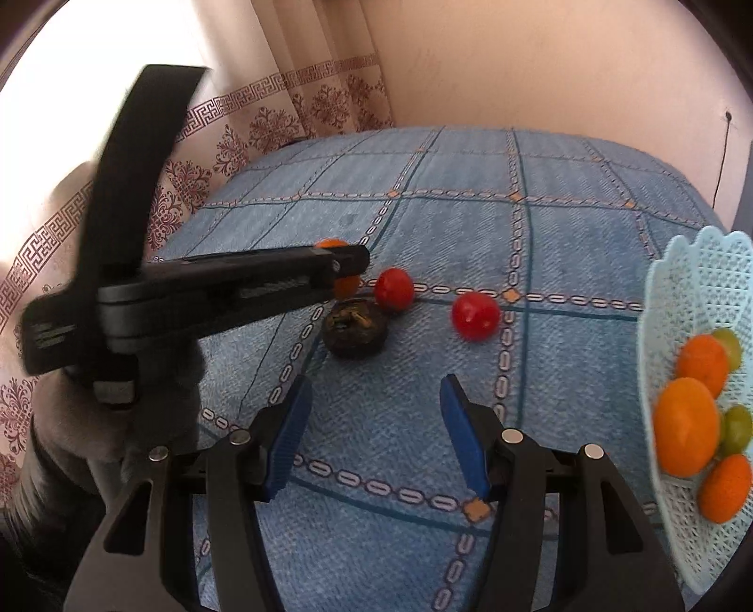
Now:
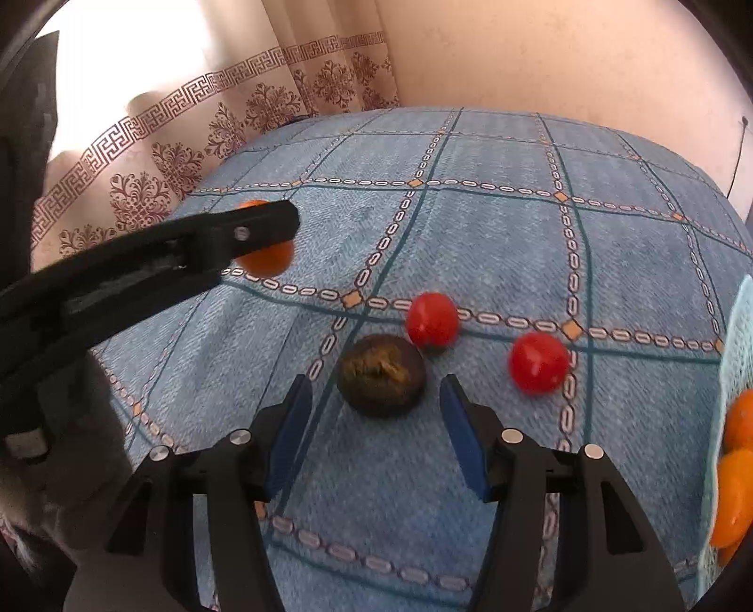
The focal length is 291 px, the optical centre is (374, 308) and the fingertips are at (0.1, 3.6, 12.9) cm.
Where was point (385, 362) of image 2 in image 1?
[355, 312]
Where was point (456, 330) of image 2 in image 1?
[413, 296]
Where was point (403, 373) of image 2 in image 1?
[368, 321]
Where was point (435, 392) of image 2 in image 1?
[396, 343]
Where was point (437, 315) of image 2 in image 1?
[396, 284]
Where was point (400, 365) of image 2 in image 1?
[366, 316]
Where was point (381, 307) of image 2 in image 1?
[359, 286]
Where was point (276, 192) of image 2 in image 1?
[278, 205]
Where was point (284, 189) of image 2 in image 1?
[285, 202]
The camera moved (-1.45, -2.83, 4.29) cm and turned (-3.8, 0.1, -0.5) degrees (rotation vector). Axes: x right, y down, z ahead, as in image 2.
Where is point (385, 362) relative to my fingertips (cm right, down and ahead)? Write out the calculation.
Same point in image 1: (355, 312)
Lens distortion: small
Without the rotation = (355, 312) rotated by (3.8, -0.1, 0.5) degrees = (355, 293)
Shift in y = 293 − 362 = -69 px
Pixels from centre = 293 − 308 = -15 px
Depth = (focal length × move down − pixels from centre × move ahead) ÷ shift = (291 × (-2.83) − (-15) × 4.29) ÷ (-69) = (-823.53 − (-64.35)) ÷ (-69) = -759.18 ÷ (-69) = 11.0 cm
Right of the camera = (x − centre x) × depth ÷ focal length = (385 − 374) × 11.0 ÷ 291 = 0.4 cm
Down from the camera = (y − centre y) × depth ÷ focal length = (362 − 308) × 11.0 ÷ 291 = 2.0 cm
From the fingertips = (right, down, depth) − fingertips = (0.4, 2.0, 11.0) − (0.1, 3.6, 12.9) = (0.3, -1.6, -1.9) cm
Would closing now pinch that exact spot? no
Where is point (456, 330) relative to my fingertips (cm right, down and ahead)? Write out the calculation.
Same point in image 1: (413, 296)
Lens distortion: small
Without the rotation = (413, 296) rotated by (3.8, -0.1, 0.5) degrees = (413, 277)
Shift in y = 277 − 330 = -53 px
Pixels from centre = 277 − 308 = -31 px
Depth = (focal length × move down − pixels from centre × move ahead) ÷ shift = (291 × (-2.83) − (-31) × 4.29) ÷ (-53) = (-823.53 − (-132.99)) ÷ (-53) = -690.54 ÷ (-53) = 13.0 cm
Right of the camera = (x − centre x) × depth ÷ focal length = (456 − 374) × 13.0 ÷ 291 = 3.7 cm
Down from the camera = (y − centre y) × depth ÷ focal length = (330 − 308) × 13.0 ÷ 291 = 1.0 cm
From the fingertips = (right, down, depth) − fingertips = (3.7, 1.0, 13.0) − (0.1, 3.6, 12.9) = (3.6, -2.6, 0.1) cm
Would closing now pinch that exact spot? no
